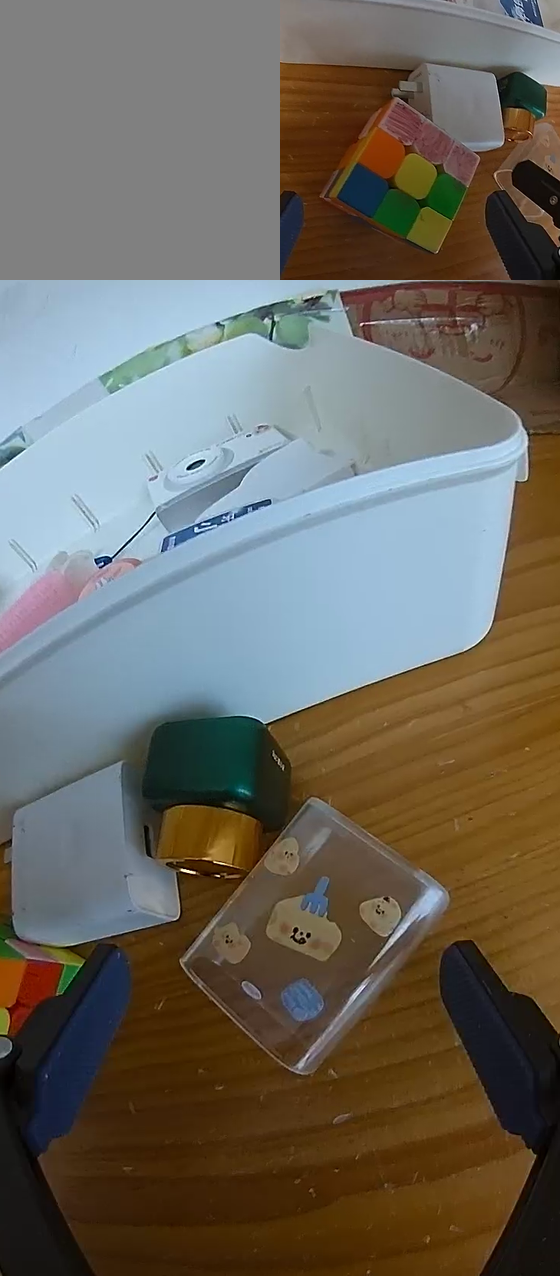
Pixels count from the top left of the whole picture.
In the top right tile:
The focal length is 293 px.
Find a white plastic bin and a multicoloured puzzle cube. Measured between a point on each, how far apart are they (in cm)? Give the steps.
White plastic bin: at (343, 29), depth ≈ 13.4 cm
Multicoloured puzzle cube: at (405, 186), depth ≈ 12.5 cm
Gap across the image ≈ 7.8 cm
Depth gap = 13.4 - 12.5 = 0.9 cm
Straight-line distance = √(gap across the image² + depth gap²) = √(7.8² + 0.9²) = 7.9 cm
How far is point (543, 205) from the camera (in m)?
0.144
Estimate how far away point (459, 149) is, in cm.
14.0
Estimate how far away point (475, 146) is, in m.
0.180
